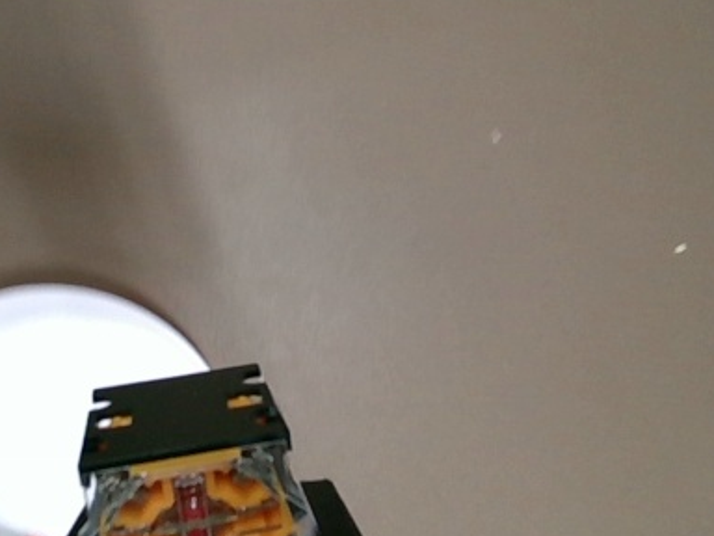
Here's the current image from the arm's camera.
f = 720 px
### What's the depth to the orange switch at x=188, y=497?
11.4 centimetres

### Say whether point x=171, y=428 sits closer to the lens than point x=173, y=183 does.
yep

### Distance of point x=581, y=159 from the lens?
40.7 centimetres

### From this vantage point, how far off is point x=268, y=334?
37.6 centimetres

